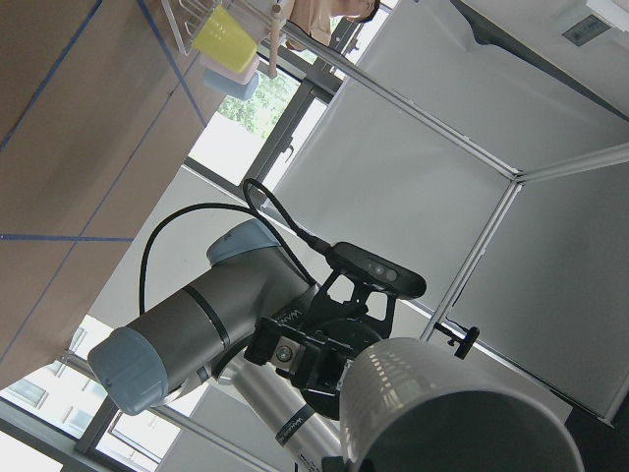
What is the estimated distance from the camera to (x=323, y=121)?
270.7cm

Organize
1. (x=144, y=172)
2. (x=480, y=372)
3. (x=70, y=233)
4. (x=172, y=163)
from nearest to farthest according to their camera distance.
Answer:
1. (x=480, y=372)
2. (x=70, y=233)
3. (x=144, y=172)
4. (x=172, y=163)

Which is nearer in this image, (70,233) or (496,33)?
(70,233)

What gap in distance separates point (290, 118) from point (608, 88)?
1980mm

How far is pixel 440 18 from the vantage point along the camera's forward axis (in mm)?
2862

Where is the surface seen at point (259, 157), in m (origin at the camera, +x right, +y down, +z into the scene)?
(-0.342, -0.502, 2.837)

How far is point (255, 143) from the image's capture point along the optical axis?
112.43 inches

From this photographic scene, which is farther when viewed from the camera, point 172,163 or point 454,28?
point 454,28

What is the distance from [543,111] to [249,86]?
105.40 inches

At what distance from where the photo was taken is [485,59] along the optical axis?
2.89 metres

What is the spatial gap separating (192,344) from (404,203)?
7.902 feet

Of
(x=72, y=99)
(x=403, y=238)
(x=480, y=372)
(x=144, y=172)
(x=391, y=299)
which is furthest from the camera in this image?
(x=403, y=238)

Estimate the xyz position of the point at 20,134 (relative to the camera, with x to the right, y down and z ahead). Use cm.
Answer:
(-37.0, -13.1, 57.1)

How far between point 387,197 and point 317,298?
236.8 cm

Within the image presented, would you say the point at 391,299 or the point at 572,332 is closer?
the point at 391,299

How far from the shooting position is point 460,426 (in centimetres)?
22.0

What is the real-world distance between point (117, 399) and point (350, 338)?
8.98 inches

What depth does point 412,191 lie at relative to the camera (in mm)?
2750

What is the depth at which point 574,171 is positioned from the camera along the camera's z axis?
117.8cm

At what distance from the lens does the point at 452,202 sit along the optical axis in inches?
109.25

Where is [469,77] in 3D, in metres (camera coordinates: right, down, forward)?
(0.972, -1.018, 2.879)

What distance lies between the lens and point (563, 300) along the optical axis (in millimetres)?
2864

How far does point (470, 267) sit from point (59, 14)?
4.079 feet
